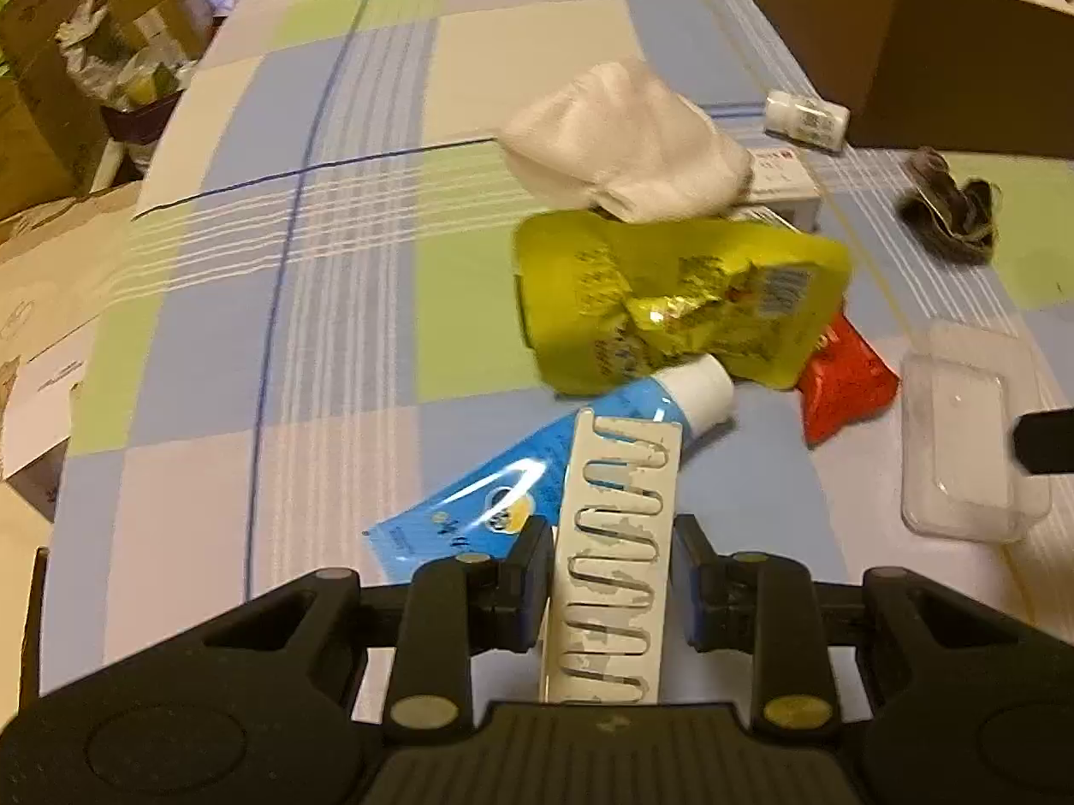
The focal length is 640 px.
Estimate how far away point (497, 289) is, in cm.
28.4
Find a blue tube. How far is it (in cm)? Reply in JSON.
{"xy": [483, 511], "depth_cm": 21.8}
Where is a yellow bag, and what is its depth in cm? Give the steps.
Pixel: (617, 302)
Edge pixels: (521, 303), (839, 303)
Size in pixels = 839 - 521 = 318 px
Real size: about 10.8 cm
Distance from the camera = focal length * real size / size in pixels = 640 * 10.8 / 318 = 21.7 cm
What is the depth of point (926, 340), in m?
0.272
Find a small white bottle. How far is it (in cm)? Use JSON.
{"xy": [807, 121], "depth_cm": 33.4}
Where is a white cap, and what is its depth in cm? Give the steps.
Pixel: (703, 387)
Edge pixels: (683, 364), (720, 422)
Size in pixels = sqrt((720 - 683)^2 + (422 - 364)^2) = 69 px
Real size: about 2.5 cm
Distance from the camera = focal length * real size / size in pixels = 640 * 2.5 / 69 = 23.2 cm
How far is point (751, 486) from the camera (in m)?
0.233
